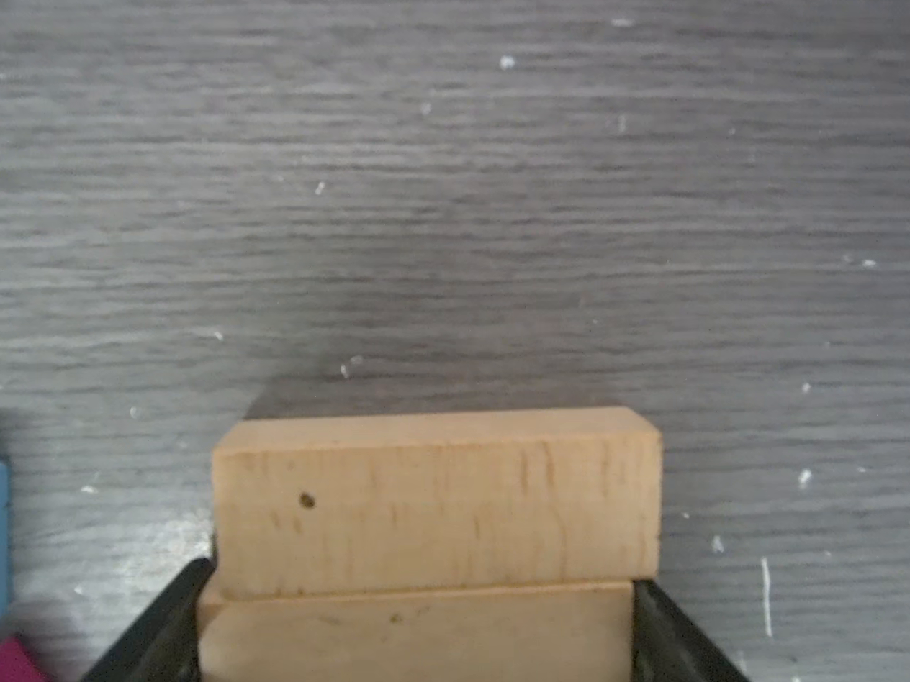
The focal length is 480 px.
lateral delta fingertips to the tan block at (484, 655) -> My estimate is 0.7 centimeters to the right.
